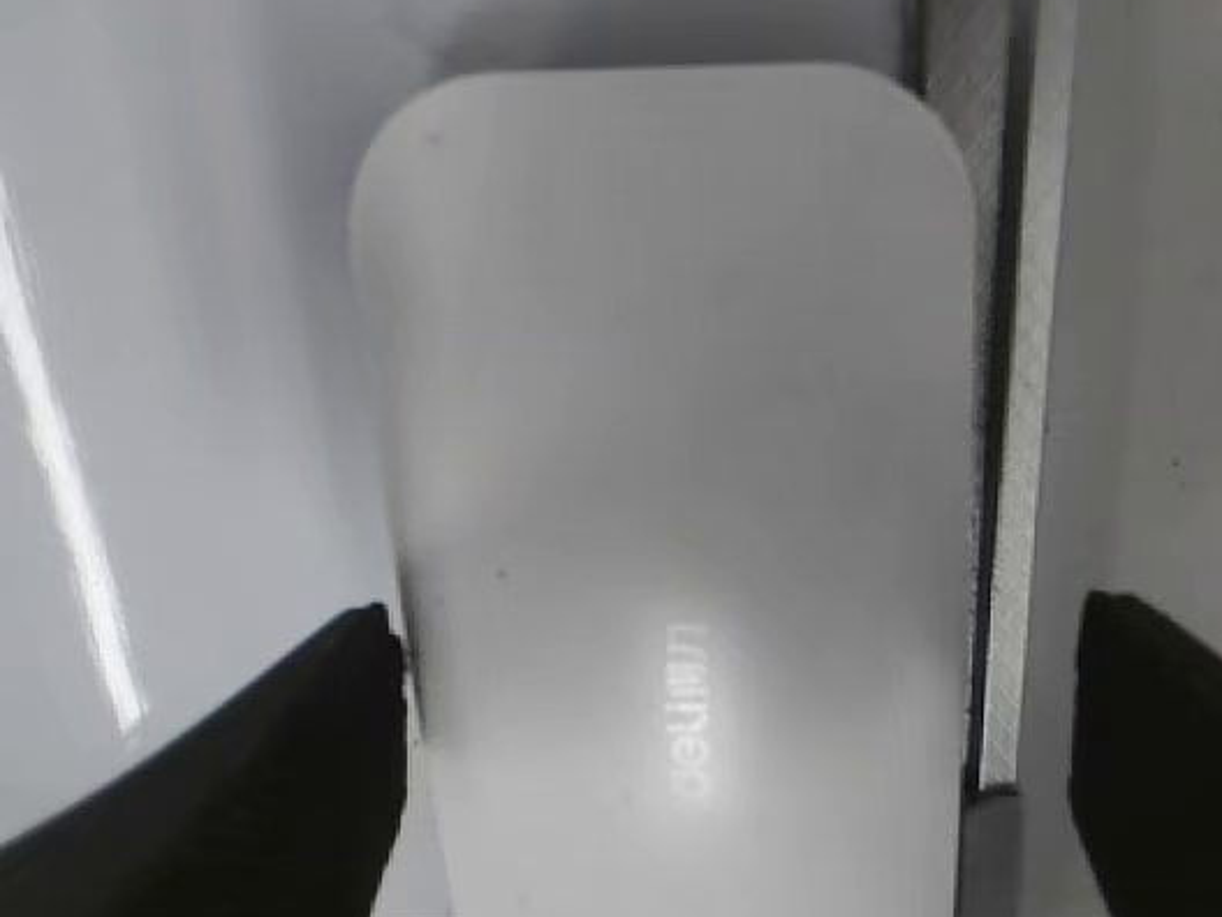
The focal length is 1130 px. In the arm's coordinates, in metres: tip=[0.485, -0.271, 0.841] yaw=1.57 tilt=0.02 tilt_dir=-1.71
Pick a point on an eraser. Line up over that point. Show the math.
Eraser: pixel (737, 624)
Where the gripper would land: (735, 664)
Error right in the image ≈ 0.000 m
Error up in the image ≈ 0.005 m
Image right, in the arm's axes = (cos(yaw), sin(yaw)) = (cos(1.57), sin(1.57)) = (0.001, 1.000)
Image up, in the arm's axes = (-sin(yaw), cos(yaw)) = (-1.000, 0.001)
Move = error right · image right + error up · image up = 0.000 · (0.001, 1.000) + 0.005 · (-1.000, 0.001) = (-0.005, 0.000) m
Target = tip + move = (0.485, -0.271) + (-0.005, 0.000) = (0.480, -0.271) m
Distance to move = √((-0.005)² + 0.000²) = 0.005 m
Lined up already (within 0.02 m)? 0.005 < 0.02, so yes
